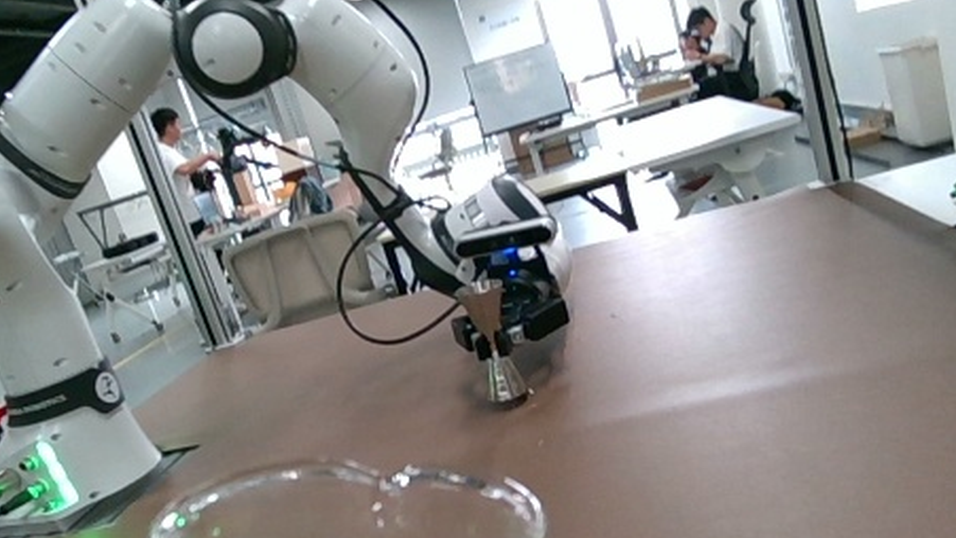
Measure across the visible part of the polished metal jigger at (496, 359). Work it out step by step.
Physical size ≈ 12.7 cm
Edge pixels: (477, 283), (508, 403)
Size in pixels = √((508 - 477)² + (403 - 283)²) = 124 px
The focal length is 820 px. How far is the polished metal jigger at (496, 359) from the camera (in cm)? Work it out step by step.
Distance = focal length · physical size / size in pixels = 820 · 12.7 / 124 = 84.0 cm
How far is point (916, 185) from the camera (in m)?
1.19
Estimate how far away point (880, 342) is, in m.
0.71
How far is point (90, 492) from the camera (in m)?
0.91
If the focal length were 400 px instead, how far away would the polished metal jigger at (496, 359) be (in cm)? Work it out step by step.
Distance = focal length · physical size / size in pixels = 400 · 12.7 / 124 = 41.0 cm
